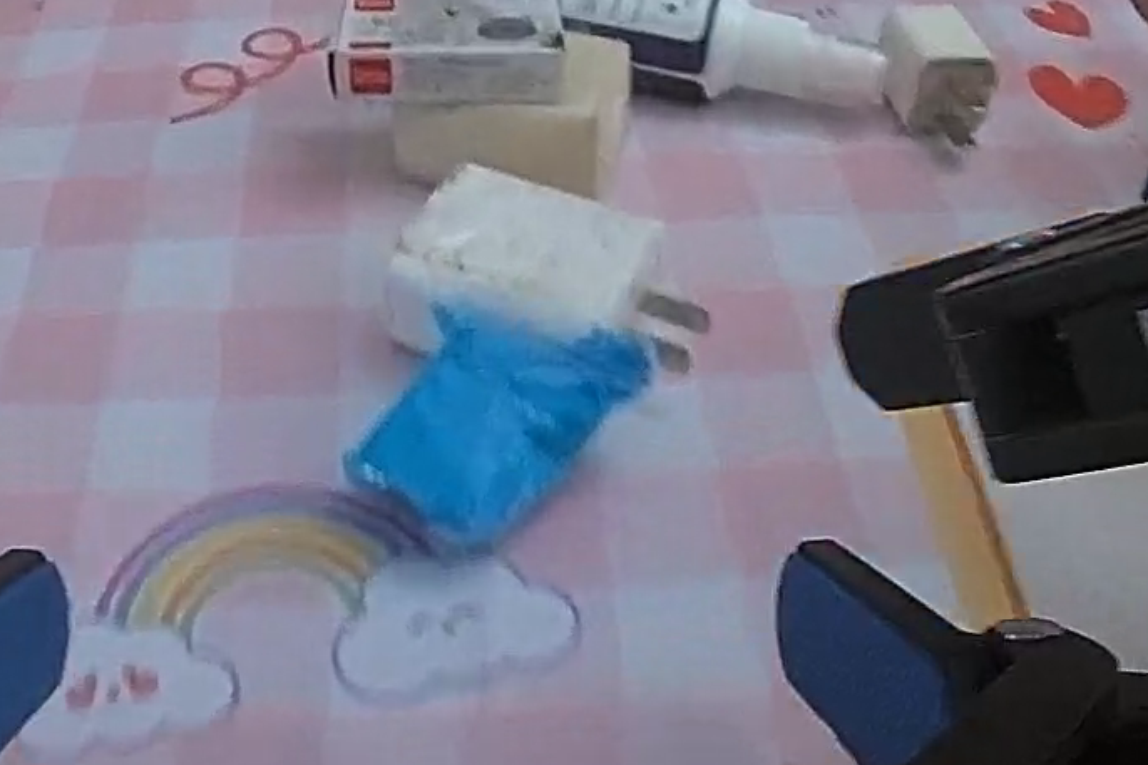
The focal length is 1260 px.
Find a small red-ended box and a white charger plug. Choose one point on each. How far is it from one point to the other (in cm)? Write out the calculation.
Small red-ended box: at (451, 42), depth ≈ 29.7 cm
White charger plug: at (531, 260), depth ≈ 26.5 cm
Offset in the image plane ≈ 5.5 cm
Depth offset = 29.7 - 26.5 = 3.2 cm
Distance = √(offset in the image plane² + depth offset²) = √(5.5² + 3.2²) = 6.4 cm
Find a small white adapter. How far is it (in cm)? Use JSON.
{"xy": [934, 96], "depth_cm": 33.0}
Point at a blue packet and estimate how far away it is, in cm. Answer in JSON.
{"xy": [501, 427], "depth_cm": 23.5}
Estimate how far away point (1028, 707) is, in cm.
8.2
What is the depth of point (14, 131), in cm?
35.1
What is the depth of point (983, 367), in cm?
10.6
